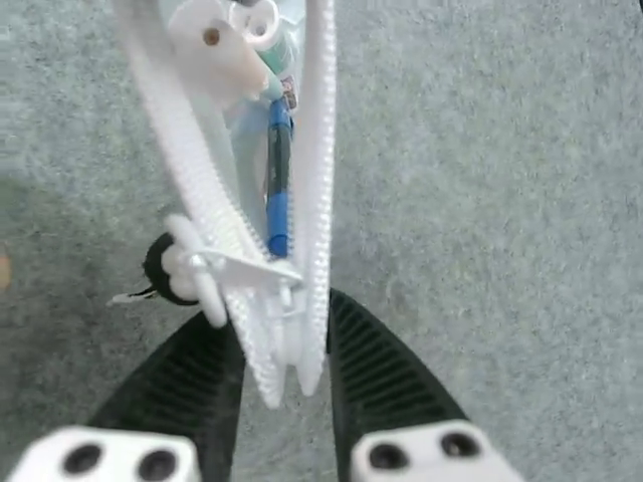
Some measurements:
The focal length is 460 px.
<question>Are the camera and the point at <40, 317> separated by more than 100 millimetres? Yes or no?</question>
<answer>Yes</answer>
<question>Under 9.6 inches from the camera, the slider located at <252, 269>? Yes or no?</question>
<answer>Yes</answer>
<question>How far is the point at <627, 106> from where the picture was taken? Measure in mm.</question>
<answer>Roughly 375 millimetres</answer>
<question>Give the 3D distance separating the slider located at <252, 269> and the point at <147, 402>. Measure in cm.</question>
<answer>Roughly 3.6 centimetres</answer>
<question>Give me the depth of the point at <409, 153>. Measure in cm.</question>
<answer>Roughly 31.2 centimetres</answer>
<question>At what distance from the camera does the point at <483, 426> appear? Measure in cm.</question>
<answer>Roughly 31.4 centimetres</answer>
